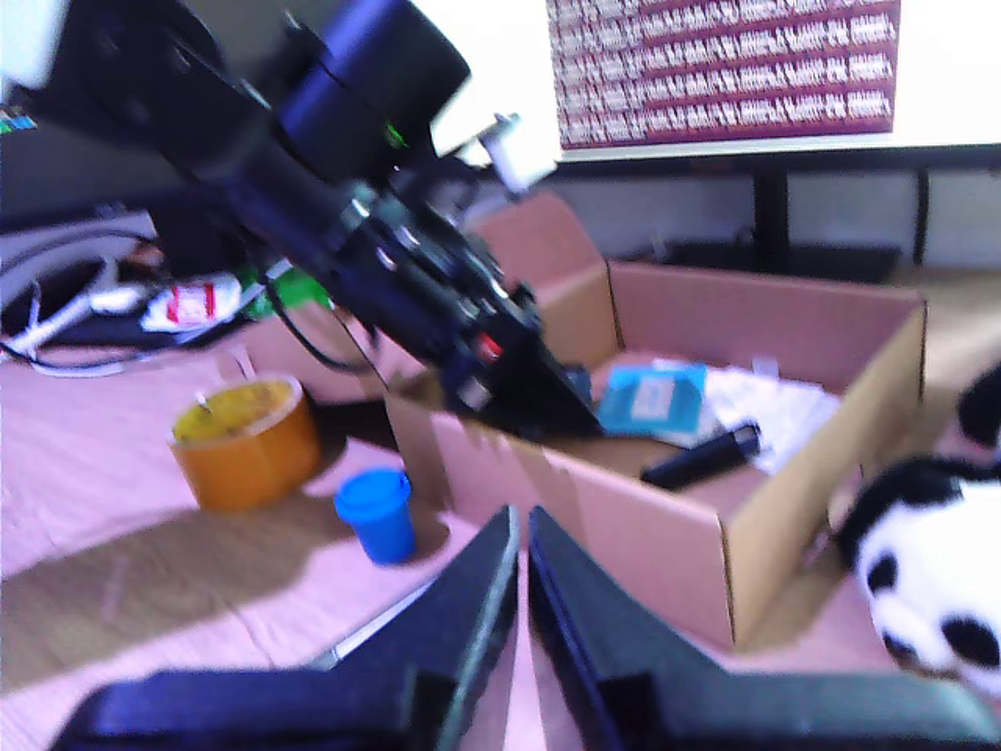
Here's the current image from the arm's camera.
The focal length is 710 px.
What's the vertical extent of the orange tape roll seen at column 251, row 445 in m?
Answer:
0.049m.
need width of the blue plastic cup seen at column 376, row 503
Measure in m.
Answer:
0.031m.
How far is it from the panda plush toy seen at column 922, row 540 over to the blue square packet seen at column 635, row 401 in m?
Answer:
0.213m.
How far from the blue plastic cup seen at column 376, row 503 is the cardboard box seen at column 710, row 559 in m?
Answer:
0.163m.
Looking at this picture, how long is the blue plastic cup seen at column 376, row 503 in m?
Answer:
0.046m.
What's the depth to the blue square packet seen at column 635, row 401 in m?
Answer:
0.448m.
